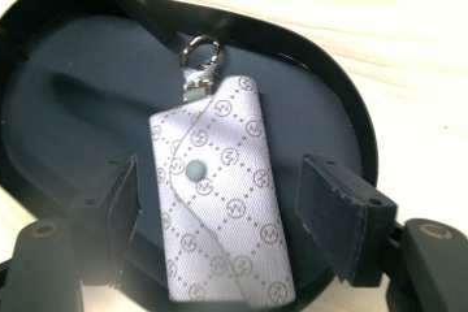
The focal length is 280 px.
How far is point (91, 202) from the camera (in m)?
0.069
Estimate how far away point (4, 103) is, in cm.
25.1
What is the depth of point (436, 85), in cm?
12.7
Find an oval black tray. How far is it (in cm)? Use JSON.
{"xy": [347, 103], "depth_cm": 12.8}
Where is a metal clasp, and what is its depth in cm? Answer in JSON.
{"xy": [200, 50], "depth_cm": 17.6}
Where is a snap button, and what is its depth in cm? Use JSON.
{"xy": [196, 170], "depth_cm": 13.5}
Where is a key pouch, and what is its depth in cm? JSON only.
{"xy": [217, 195], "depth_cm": 13.2}
